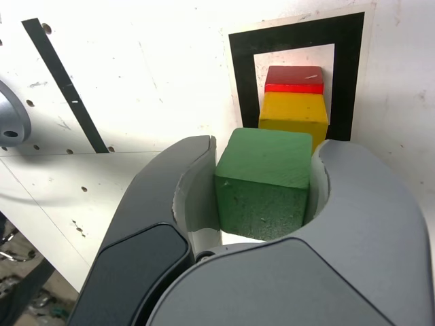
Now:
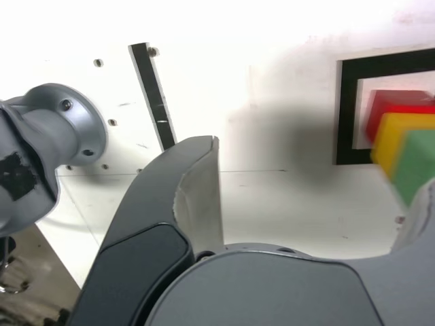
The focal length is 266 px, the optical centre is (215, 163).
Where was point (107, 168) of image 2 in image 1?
[38, 148]
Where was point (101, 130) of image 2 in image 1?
[21, 110]
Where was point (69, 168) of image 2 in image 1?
[5, 148]
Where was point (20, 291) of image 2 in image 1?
[28, 259]
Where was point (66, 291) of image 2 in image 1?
hidden
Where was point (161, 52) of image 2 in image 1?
[54, 29]
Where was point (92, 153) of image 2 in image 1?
[16, 134]
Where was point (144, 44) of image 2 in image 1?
[36, 20]
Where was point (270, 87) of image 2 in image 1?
[168, 65]
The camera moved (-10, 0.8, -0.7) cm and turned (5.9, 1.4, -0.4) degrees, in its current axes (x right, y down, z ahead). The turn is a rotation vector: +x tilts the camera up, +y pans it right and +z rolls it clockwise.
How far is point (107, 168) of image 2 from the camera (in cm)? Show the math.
Same point in image 1: (38, 148)
Lens distortion: small
With the camera's turn undone = (38, 148) rotated by (-5.9, -1.4, 0.4) degrees = (29, 174)
Parallax in x = 29 - 107 = -78 px
Pixels from centre = 29 - 215 = -186 px
Depth = (focal length * move right - pixels from centre * move ahead) / parallax = (266 * (-10) - (-186) * (-0.7)) / (-78) = (-2660 - 130.2) / (-78) = -2790.2 / (-78) = 35.8 cm
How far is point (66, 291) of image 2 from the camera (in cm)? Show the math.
Same point in image 1: hidden, so can't triangulate
Depth by eye ≈ 218.5 cm
